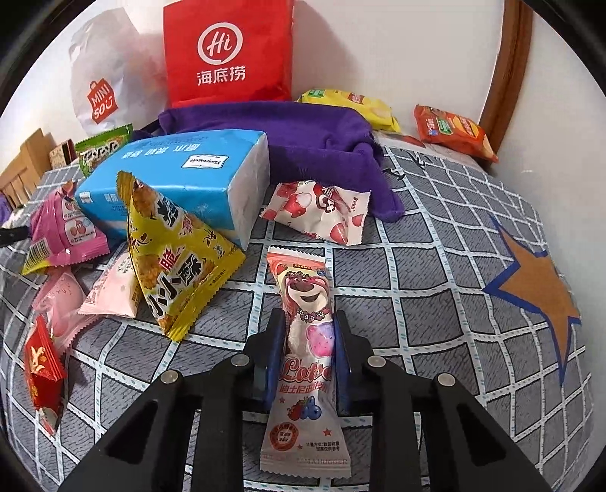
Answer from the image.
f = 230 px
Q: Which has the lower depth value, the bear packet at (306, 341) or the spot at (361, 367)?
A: The spot at (361, 367)
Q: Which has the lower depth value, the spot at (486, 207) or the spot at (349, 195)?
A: The spot at (349, 195)
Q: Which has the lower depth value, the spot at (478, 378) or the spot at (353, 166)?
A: The spot at (478, 378)
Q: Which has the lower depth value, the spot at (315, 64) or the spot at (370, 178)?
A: The spot at (370, 178)
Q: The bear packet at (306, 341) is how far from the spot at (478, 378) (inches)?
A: 4 inches
